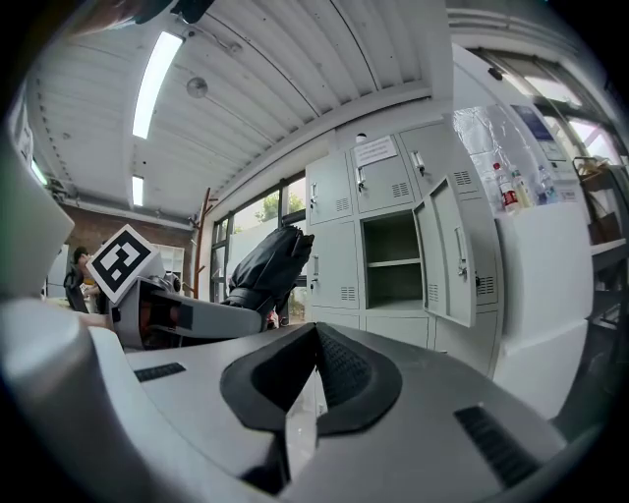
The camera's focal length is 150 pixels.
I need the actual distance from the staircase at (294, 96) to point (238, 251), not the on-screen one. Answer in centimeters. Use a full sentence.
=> I can't spot any staircase.
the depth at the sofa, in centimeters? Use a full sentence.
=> I can't see the sofa here.
Has the umbrella got more than 8cm of space between it and the camera? (yes/no)
=> Yes
100cm — is point (345, 314) closer than that to the camera? (yes/no)
=> Yes
